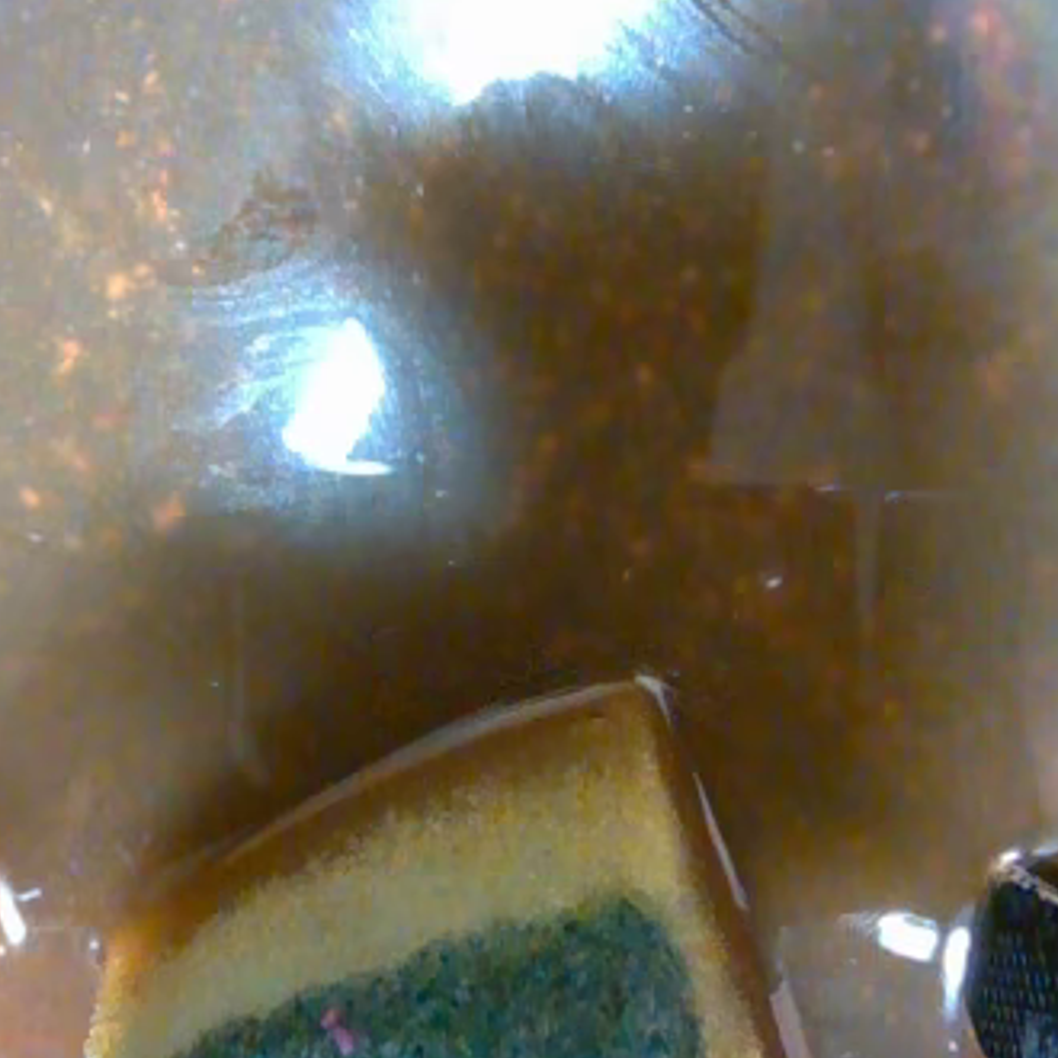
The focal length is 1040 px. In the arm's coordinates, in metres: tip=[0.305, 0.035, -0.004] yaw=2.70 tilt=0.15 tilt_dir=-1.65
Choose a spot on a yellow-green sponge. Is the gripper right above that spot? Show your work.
Yellow-green sponge: at (408, 896)
Spot straight below the gripper: (463, 906)
Error right in the image ≈ -0.003 m
Error up in the image ≈ 0.009 m
Image right, in the arm's axes = (cos(yaw), sin(yaw)) = (cos(2.70), sin(2.70)) = (-0.904, 0.427)
Image up, in the arm's axes = (-sin(yaw), cos(yaw)) = (-0.427, -0.904)
Move = error right × image right + error up × image up = -0.003 × (-0.904, 0.427) + 0.009 × (-0.427, -0.904) = (-0.001, -0.009) m
New position = tip + move = (0.305, 0.035) + (-0.001, -0.009) = (0.304, 0.026) m
Length of the move = √((-0.001)² + (-0.009)²) = 0.009 m
Lined up (within 0.02 m)? 0.009 < 0.02, so yes
